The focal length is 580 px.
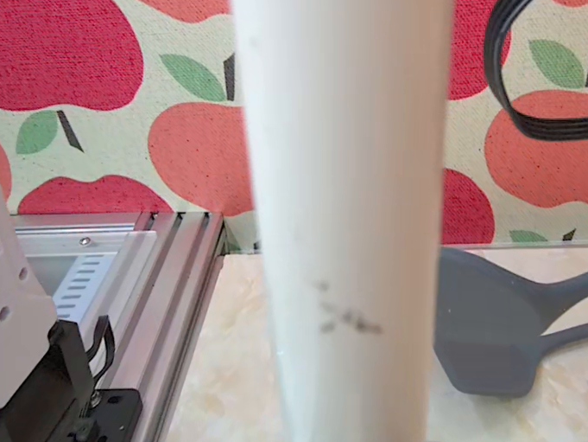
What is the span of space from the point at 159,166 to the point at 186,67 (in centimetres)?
11.2

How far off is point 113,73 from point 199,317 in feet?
0.757

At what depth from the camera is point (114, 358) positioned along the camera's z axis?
484 millimetres

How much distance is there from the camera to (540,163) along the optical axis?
0.562m

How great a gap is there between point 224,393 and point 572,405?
253mm

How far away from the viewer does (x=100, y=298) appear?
0.551m

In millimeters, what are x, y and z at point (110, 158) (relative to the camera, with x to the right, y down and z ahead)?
(-185, -64, 619)

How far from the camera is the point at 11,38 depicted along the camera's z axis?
0.558 meters

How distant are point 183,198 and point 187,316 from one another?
153 mm

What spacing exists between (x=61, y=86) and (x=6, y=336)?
14.23 inches

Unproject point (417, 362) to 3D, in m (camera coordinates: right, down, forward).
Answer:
(0.014, 0.014, 0.065)

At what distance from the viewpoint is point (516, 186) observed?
22.81 inches

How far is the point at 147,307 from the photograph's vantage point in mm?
537

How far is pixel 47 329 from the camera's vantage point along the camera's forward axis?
1.010ft

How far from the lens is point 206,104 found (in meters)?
0.571

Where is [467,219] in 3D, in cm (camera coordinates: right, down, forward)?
(18.8, -0.4, 60.7)

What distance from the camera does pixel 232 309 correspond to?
0.524 metres
